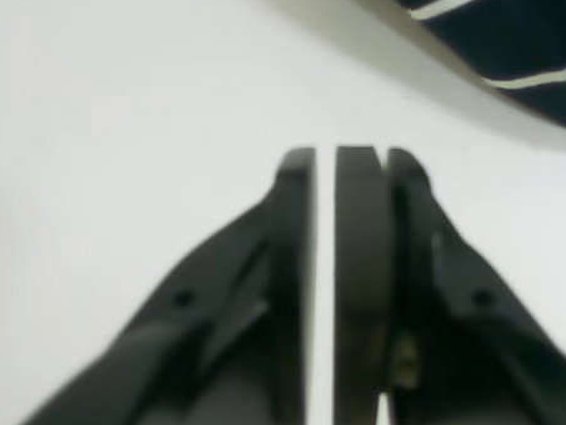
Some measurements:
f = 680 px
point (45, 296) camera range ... 19.6 cm
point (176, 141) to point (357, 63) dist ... 5.4 cm
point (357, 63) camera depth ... 18.5 cm
